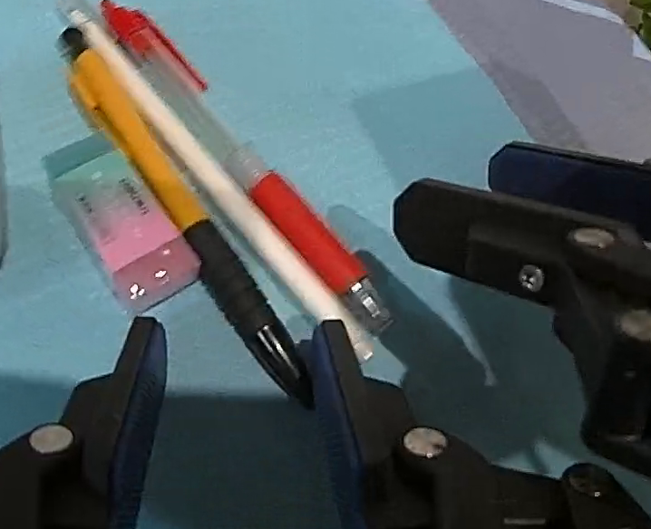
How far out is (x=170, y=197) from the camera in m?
0.138

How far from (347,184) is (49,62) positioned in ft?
0.340

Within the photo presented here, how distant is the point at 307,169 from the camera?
16.4 centimetres

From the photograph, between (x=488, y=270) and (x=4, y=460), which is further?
(x=488, y=270)

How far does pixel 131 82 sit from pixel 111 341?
7.8 cm

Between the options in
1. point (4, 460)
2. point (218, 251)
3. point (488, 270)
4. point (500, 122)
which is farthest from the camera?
point (500, 122)

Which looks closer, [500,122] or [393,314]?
[393,314]

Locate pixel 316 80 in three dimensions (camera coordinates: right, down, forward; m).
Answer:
(-0.002, -0.062, 0.182)

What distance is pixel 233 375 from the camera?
0.130 meters

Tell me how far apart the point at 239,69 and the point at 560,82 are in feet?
0.478

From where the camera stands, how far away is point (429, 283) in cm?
15.8

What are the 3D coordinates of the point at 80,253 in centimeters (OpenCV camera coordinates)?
(-6.2, -0.2, 13.2)

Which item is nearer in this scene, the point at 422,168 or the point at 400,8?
the point at 422,168

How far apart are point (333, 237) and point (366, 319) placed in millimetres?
23

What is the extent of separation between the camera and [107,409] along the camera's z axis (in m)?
0.084

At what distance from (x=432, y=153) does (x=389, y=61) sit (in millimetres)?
43

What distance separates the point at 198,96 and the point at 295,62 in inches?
1.59

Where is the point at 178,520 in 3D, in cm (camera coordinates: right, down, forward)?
(-3.0, 5.7, 11.1)

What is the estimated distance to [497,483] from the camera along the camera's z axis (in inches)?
2.90

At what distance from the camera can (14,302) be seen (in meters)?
0.121

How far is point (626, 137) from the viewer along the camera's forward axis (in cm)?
22.3

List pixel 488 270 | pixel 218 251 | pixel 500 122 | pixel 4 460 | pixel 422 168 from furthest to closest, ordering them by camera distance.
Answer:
pixel 500 122, pixel 422 168, pixel 218 251, pixel 488 270, pixel 4 460

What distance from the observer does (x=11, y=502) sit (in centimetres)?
6.0
